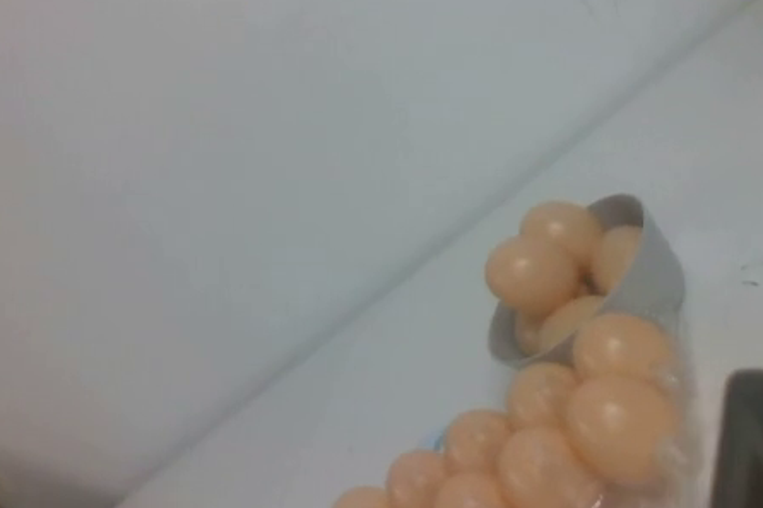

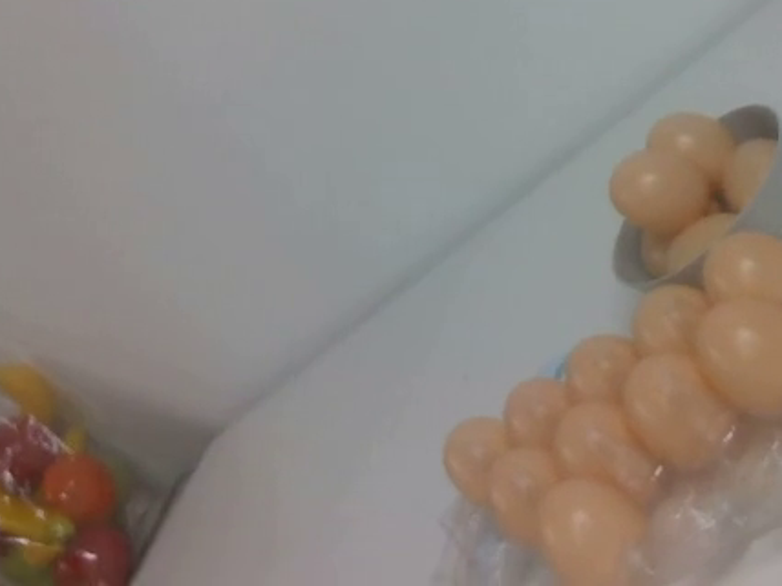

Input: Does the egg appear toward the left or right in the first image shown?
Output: Right.
